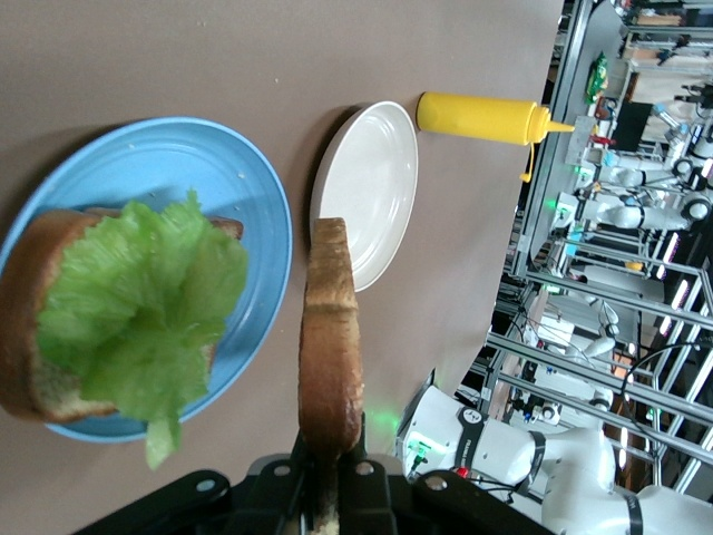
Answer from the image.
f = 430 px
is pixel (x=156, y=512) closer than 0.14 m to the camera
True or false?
True.

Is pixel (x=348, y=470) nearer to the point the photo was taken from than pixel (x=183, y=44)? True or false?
True.

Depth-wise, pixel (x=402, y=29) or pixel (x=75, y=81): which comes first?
Pixel (x=75, y=81).

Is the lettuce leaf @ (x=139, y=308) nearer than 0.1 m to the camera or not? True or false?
False.

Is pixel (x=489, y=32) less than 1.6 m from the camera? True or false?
True.

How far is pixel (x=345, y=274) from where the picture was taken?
About 0.154 m.

